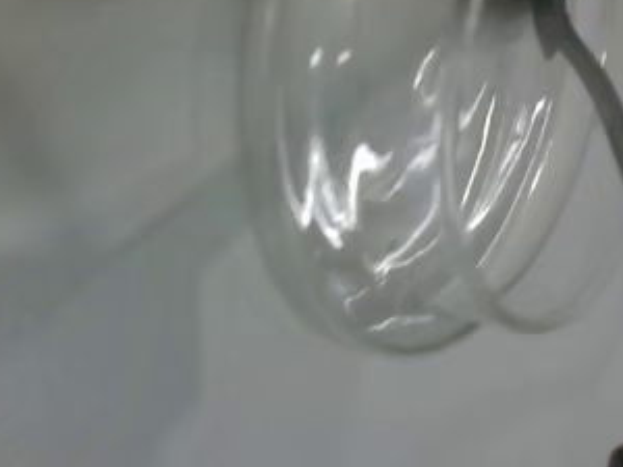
Query: In three-dimensional space, how far apart are point column 283, row 306 and point column 231, row 104 in centimeters? Digits only.
Result: 3.3
Query: Where along the depth axis is point column 493, row 7, counting from the camera in centimeters? Digits only.
Result: 20.8
Query: Identify whichever of point column 283, row 306 and point column 96, row 48 lies farther from the camera.
Result: point column 283, row 306
Query: Range to point column 248, row 135 in centimeters? Digits only.
Result: 16.5
Query: Need depth of point column 231, row 104 from the camera. Measure in centimeters. Digits only.
Result: 16.1
Query: Tell me the distance from the viewpoint to point column 466, row 119. Measure in centimeters. Digits only.
Result: 21.0
